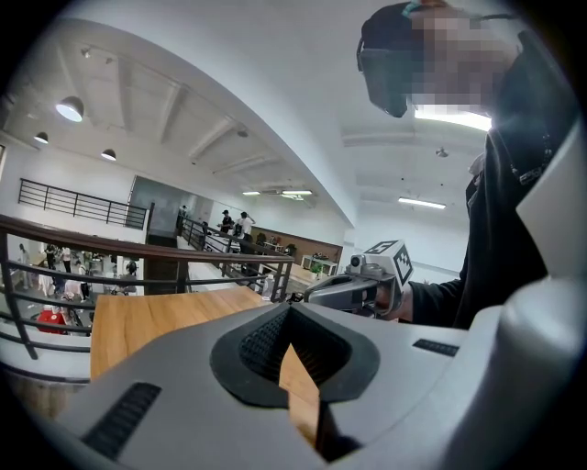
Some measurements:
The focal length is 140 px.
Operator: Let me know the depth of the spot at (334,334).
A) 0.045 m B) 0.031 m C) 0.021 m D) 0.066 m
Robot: D
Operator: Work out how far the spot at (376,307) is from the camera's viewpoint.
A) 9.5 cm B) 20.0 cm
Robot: B
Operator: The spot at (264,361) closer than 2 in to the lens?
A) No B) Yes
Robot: A
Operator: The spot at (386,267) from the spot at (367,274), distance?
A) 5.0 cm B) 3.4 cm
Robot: B
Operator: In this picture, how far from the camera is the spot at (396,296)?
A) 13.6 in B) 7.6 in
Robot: B
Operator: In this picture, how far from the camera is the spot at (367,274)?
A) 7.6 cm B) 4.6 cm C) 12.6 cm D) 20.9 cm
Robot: D
